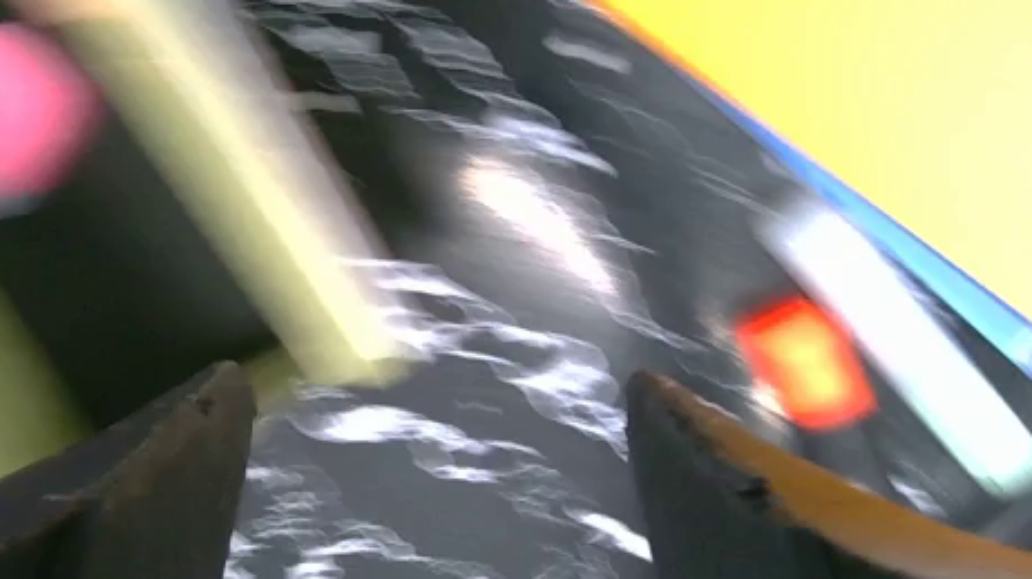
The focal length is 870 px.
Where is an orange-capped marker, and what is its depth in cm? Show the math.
Location: (798, 349)
Endpoints: (778, 304), (833, 428)
Size in the image = sqrt((833 - 778)**2 + (428 - 304)**2) = 136 px
Actual size ~ 4.7 cm
Distance = focal length * actual size / size in the image = 870 * 4.7 / 136 = 30.1 cm
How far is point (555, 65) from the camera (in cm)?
27.8
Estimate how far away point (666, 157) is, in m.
0.28
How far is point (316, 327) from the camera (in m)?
0.24
